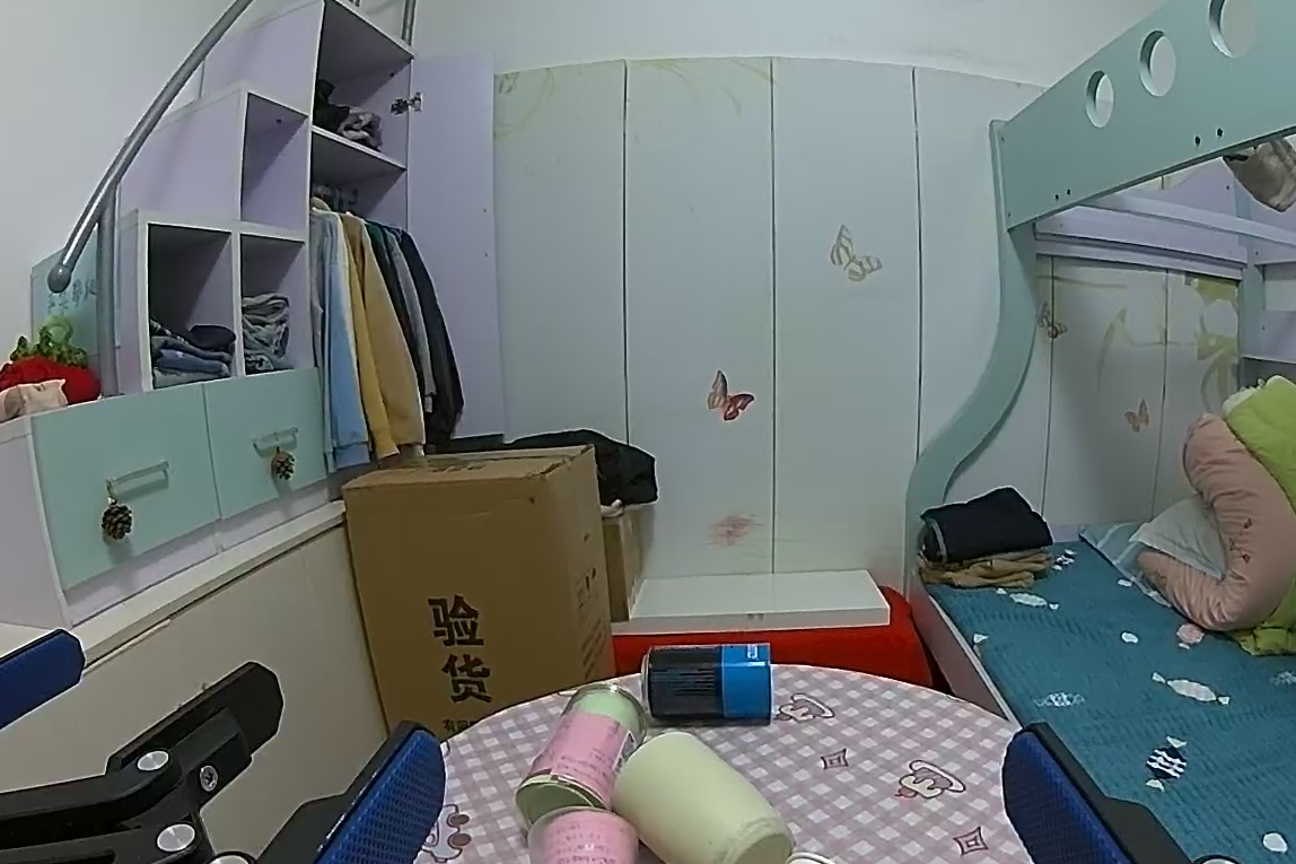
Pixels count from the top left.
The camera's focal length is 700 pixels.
How far off is the shorter pink jar at pixel 584,852 from the teal sheet at pixel 1199,729 (centimeters)?
106.9
hey which is further back, the blue can at pixel 691,683 or the shorter pink jar at pixel 584,852
blue can
What is the longest measurement of the blue can at pixel 691,683 (centimeters)?
10.9
